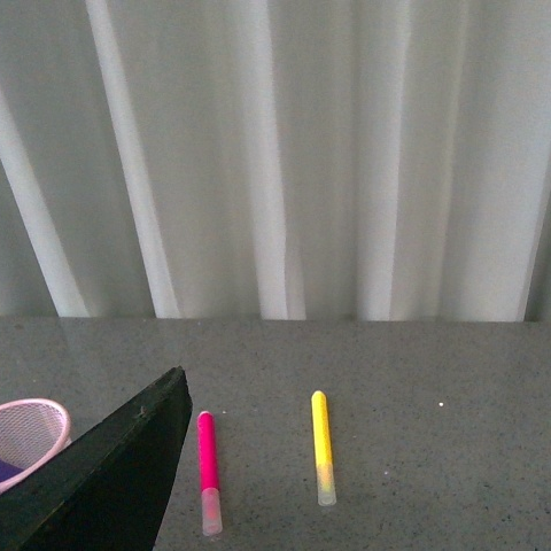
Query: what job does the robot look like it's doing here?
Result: probably putting pens into a container
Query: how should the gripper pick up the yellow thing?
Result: close the jaws gently across its narrow width near the middle, then lift straight up.
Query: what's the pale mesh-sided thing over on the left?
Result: a mesh basket or cup
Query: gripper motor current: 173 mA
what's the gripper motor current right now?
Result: 173 mA
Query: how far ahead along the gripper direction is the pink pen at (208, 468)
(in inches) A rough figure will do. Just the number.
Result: 8
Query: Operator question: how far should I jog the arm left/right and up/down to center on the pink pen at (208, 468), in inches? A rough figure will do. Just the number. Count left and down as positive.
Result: [5, 11]
